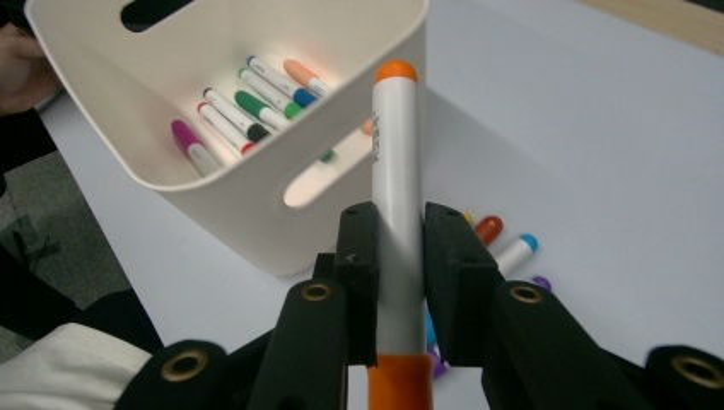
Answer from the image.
<question>I'm checking: the orange marker near 397,171 further than 5 centimetres from the camera?</question>
<answer>Yes.</answer>
<question>What's the as-the-crow-flies distance from point 147,117 to the orange marker near 397,171? [centimeters] Round it. Tell me briefly.</question>
<answer>About 33 centimetres, straight-line.</answer>
<question>Estimate depth: point 147,117. [centimeters] Round it. Tell me briefly.</question>
<answer>Around 34 centimetres.</answer>
